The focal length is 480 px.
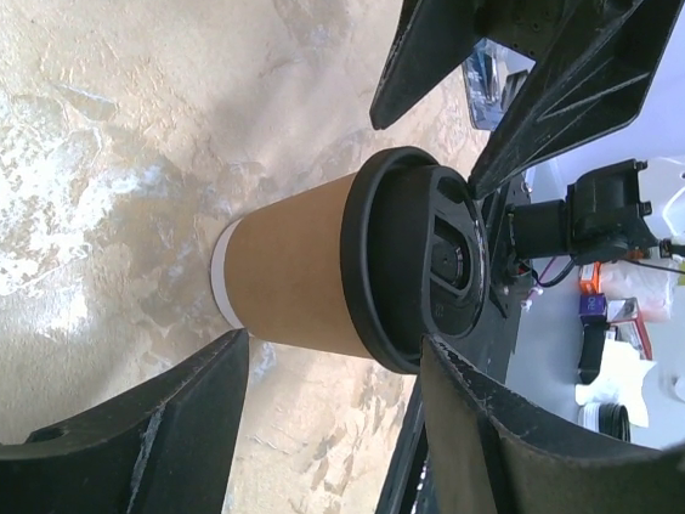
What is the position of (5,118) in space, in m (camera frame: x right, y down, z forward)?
(-0.112, -0.046, 0.161)

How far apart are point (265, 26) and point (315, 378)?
0.654 feet

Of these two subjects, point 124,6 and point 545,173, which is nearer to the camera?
point 124,6

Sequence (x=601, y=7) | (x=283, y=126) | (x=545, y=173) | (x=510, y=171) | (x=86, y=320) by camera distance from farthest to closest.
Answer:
(x=545, y=173), (x=283, y=126), (x=510, y=171), (x=86, y=320), (x=601, y=7)

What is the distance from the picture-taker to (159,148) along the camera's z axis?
20.6 centimetres

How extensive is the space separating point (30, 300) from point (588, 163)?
81.0 centimetres

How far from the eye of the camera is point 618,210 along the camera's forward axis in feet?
1.426

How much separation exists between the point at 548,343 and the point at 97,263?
2.003ft

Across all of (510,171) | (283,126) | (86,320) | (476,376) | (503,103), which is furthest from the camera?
(503,103)

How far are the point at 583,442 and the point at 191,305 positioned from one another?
0.176 metres

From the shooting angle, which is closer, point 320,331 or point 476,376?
point 476,376

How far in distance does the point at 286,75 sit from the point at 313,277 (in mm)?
155

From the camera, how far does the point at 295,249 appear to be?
0.178m

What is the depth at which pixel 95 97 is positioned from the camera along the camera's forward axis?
0.186 meters

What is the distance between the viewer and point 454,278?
7.20 inches

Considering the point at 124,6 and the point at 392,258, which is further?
the point at 124,6

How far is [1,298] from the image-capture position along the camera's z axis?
154 mm

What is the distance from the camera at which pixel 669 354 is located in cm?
229.9

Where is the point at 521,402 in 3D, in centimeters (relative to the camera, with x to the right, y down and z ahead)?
(3.5, 2.8, 8.9)

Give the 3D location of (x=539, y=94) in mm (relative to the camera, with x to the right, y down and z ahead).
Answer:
(72, -59, 170)

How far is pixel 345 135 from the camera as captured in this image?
0.317 meters

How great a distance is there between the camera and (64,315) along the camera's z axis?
16.8 cm

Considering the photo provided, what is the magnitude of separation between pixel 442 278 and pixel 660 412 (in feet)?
8.170
